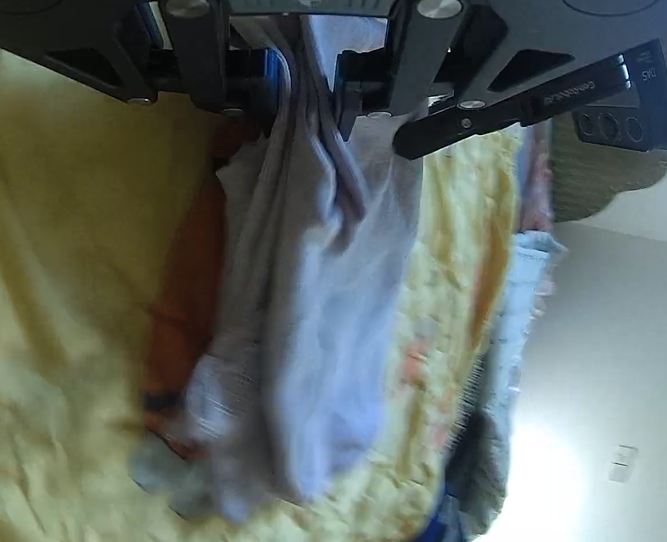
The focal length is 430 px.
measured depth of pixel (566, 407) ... 1.779 meters.
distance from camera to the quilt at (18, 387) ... 0.105 meters.
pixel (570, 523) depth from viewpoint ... 1.525 meters.
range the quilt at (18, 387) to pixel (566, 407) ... 2.169 meters.
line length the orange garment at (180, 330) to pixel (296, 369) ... 0.046 meters.
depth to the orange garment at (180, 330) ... 0.153 meters.
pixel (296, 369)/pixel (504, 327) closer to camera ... Pixel (296, 369).
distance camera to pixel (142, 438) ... 0.150 meters.
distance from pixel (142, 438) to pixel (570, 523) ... 2.142 meters.
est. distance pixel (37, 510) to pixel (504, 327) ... 0.954 meters.
